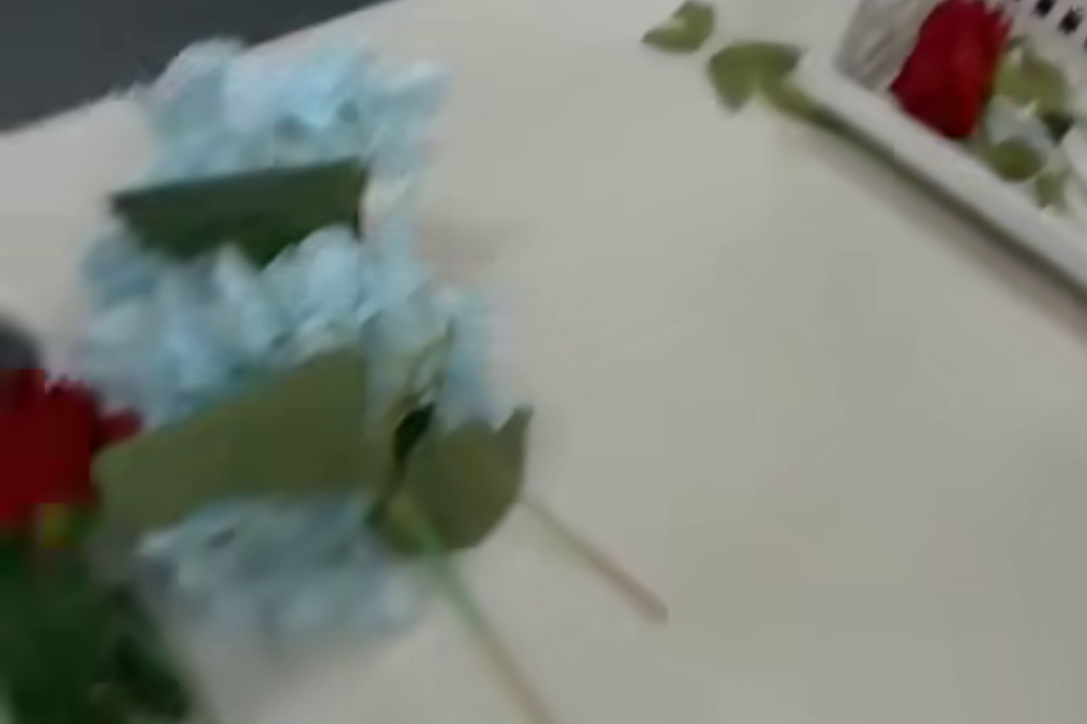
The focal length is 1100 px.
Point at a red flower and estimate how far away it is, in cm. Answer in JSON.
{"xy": [948, 60], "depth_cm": 75.3}
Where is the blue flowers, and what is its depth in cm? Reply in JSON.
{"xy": [278, 320], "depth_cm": 36.9}
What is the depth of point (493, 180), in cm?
60.3
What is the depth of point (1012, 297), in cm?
72.9
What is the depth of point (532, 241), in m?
0.58
